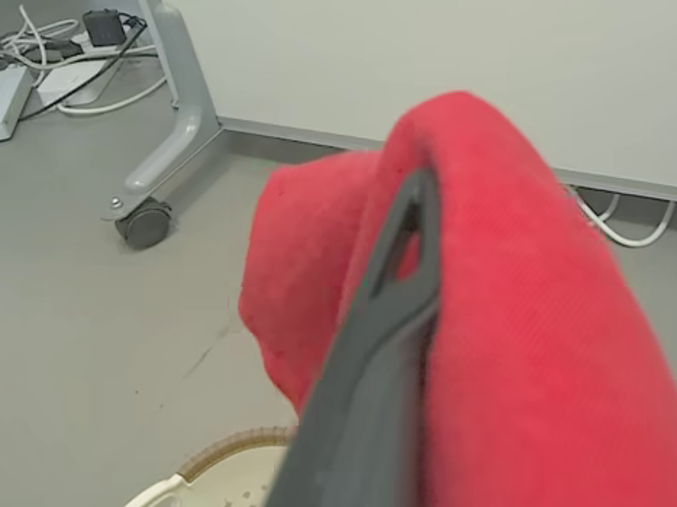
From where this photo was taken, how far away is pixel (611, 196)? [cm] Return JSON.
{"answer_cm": 82.8}

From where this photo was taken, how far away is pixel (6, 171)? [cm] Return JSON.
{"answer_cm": 113.8}

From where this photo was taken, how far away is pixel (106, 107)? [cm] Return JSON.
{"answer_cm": 122.6}

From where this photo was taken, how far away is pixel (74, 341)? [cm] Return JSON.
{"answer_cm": 84.6}

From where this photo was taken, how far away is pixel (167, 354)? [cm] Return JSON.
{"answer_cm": 80.2}

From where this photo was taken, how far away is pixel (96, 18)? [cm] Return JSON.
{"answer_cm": 135.3}

